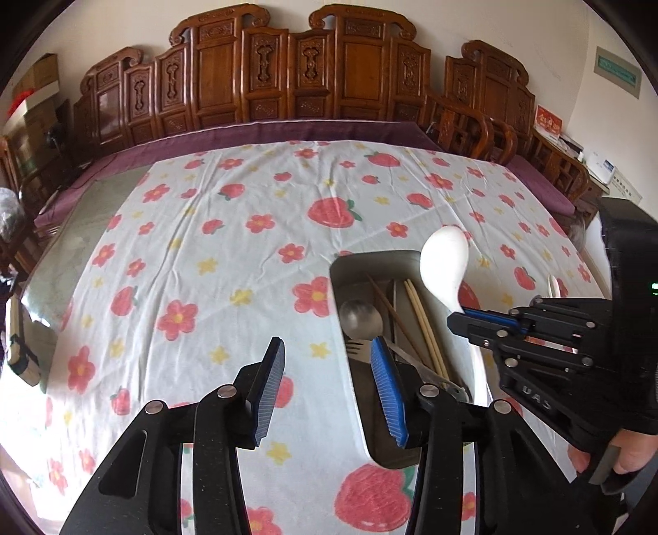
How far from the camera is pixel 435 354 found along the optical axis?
247 millimetres

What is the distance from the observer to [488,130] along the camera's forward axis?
608 millimetres

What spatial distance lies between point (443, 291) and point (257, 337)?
0.620 ft

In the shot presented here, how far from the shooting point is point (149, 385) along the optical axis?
20.9cm

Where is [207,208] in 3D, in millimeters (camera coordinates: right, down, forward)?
(-210, -123, 389)

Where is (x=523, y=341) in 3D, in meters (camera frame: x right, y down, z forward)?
(0.117, 0.037, 0.115)

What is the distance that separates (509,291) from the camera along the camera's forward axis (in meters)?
0.315

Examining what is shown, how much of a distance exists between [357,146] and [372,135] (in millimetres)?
434

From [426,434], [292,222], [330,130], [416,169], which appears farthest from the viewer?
[330,130]

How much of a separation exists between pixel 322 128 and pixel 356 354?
990 mm

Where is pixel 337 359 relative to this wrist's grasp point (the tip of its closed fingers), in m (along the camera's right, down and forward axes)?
(0.009, 0.046, 0.119)

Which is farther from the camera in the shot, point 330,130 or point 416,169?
point 330,130

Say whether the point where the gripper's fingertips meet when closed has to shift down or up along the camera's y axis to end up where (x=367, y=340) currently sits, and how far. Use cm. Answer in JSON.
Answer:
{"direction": "down", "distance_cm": 2.5}

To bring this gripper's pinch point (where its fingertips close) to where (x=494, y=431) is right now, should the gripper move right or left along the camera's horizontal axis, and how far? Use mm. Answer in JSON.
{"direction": "right", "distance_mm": 52}

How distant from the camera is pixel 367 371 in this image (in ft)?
0.793

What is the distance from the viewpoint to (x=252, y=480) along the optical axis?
6.61 inches

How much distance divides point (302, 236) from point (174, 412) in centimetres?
30.8

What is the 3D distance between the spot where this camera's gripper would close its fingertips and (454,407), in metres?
0.075

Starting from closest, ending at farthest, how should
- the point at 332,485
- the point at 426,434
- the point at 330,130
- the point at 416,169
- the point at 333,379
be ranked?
the point at 426,434, the point at 332,485, the point at 333,379, the point at 416,169, the point at 330,130

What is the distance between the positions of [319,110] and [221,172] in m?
0.822

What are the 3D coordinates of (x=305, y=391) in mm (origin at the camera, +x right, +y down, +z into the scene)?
(-22, 108, 227)

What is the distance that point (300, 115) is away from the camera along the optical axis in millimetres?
1025

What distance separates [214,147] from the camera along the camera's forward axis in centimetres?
80.3

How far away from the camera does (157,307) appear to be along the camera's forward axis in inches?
10.59

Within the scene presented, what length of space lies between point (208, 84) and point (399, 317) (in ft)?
4.323

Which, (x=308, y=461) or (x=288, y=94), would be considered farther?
(x=288, y=94)

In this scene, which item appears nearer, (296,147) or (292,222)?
(292,222)
